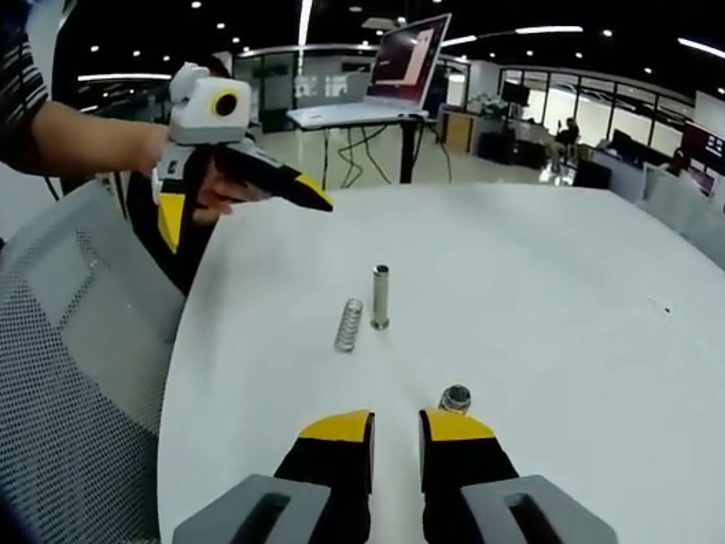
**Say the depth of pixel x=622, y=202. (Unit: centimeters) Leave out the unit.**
68.1

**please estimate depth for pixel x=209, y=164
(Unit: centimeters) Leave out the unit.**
22.0

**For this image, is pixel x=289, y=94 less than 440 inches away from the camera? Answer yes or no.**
Yes.

